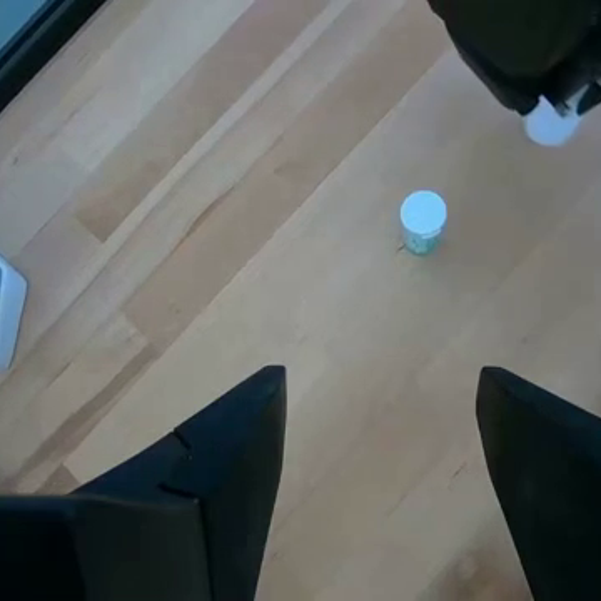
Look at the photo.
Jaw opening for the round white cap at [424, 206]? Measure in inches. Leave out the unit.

1.0

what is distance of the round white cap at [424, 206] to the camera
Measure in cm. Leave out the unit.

31.6

